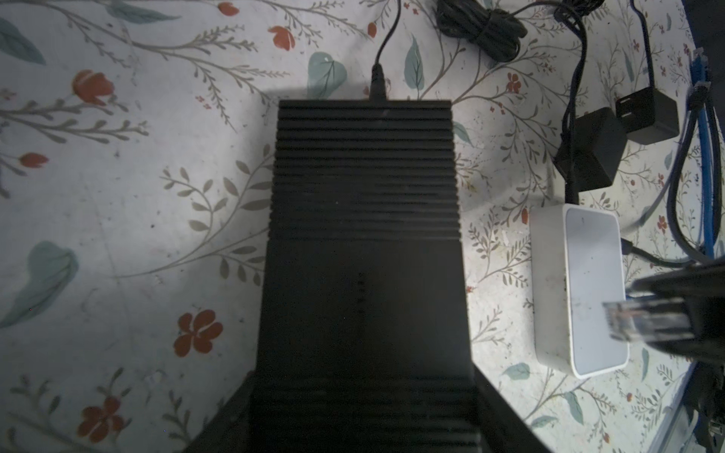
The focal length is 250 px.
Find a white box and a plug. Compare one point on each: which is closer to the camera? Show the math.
White box: pixel (577, 279), depth ≈ 16.5 cm
Plug: pixel (648, 115), depth ≈ 22.7 cm
Compare the depths: 16.5 < 22.7
Closer to the camera: white box
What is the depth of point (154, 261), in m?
0.097
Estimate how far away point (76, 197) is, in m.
0.089
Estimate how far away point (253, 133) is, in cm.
11.5
